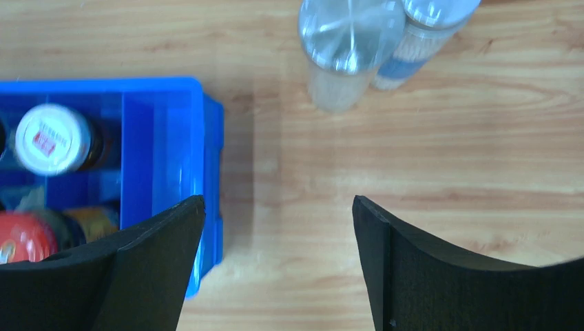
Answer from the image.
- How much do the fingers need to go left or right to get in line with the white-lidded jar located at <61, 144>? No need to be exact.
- left 19 centimetres
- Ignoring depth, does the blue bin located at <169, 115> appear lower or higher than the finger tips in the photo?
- higher
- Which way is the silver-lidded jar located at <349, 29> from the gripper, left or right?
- right
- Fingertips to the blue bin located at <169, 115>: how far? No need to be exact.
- 26 centimetres
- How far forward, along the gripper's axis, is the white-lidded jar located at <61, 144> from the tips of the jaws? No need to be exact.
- 10 centimetres
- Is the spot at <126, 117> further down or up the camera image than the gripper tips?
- up
